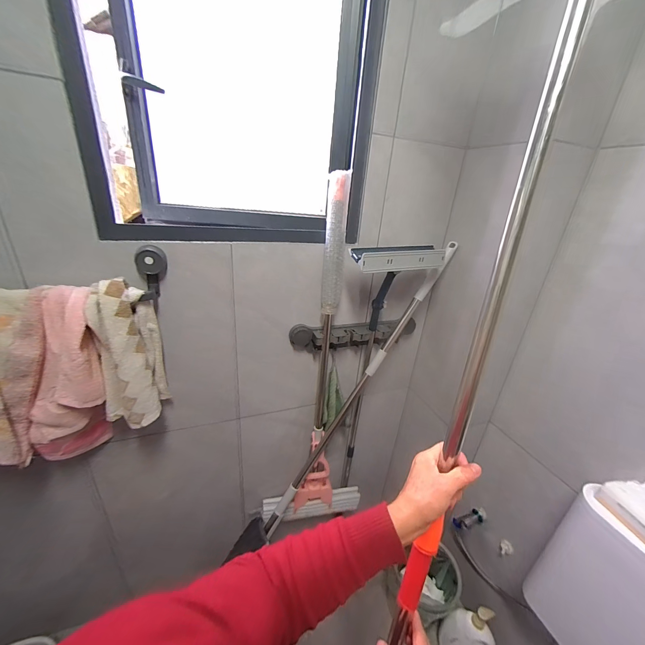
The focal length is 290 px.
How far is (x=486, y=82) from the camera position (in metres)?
0.770

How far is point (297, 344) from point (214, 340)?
0.776 feet

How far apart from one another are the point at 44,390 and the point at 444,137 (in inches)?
45.08

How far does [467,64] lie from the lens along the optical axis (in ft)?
2.438

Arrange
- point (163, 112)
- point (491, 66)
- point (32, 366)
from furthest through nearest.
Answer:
point (163, 112), point (491, 66), point (32, 366)

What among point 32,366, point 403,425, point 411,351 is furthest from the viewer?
point 403,425

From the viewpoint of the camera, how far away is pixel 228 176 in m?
1.052

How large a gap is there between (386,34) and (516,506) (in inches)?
55.45

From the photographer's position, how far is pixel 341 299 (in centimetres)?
89.1

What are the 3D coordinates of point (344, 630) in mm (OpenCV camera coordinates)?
(82, 1167, 1113)

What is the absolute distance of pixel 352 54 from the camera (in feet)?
2.282

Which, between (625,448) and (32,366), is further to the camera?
(625,448)

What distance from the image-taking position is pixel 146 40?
75.4 centimetres

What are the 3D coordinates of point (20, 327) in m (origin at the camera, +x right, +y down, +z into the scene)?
(-0.584, 0.009, 0.569)

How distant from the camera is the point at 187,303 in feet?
2.378

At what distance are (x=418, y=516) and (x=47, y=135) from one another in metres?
1.034

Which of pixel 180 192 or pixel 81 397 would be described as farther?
pixel 180 192

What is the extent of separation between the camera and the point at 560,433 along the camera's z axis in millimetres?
835

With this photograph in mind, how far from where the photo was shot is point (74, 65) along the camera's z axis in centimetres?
52.8

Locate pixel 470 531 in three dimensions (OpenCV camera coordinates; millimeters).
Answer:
(574, 811, 1140)

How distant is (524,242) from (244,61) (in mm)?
1039

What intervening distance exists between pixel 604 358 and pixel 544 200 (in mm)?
434

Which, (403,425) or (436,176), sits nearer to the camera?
(436,176)
